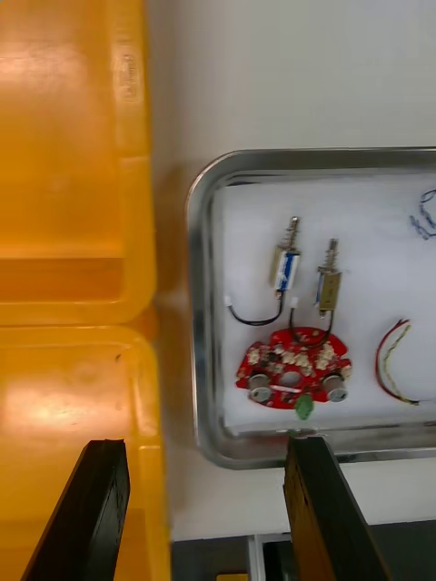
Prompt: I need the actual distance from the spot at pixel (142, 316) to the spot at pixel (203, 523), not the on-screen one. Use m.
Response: 0.273 metres

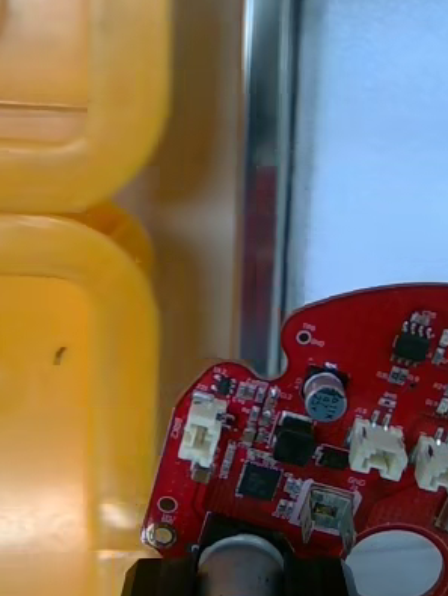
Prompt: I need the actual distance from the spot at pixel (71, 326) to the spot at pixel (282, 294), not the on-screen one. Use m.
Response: 0.075 metres

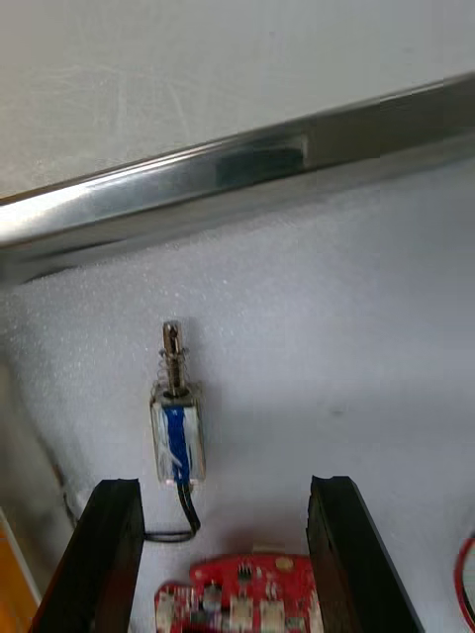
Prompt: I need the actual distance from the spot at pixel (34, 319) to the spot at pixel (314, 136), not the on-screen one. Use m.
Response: 0.106 metres

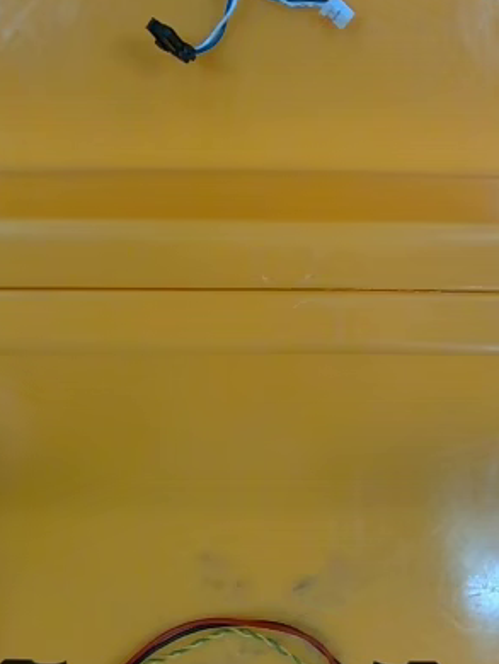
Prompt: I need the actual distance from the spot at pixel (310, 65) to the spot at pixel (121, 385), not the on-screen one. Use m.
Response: 0.114 metres

